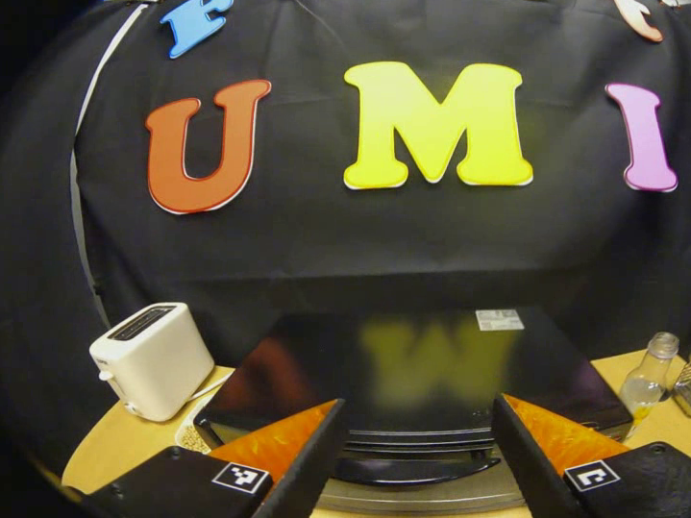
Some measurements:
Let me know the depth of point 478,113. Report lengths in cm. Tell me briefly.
Point 478,113 sits about 43.6 cm away.
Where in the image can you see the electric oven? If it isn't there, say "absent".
427,384
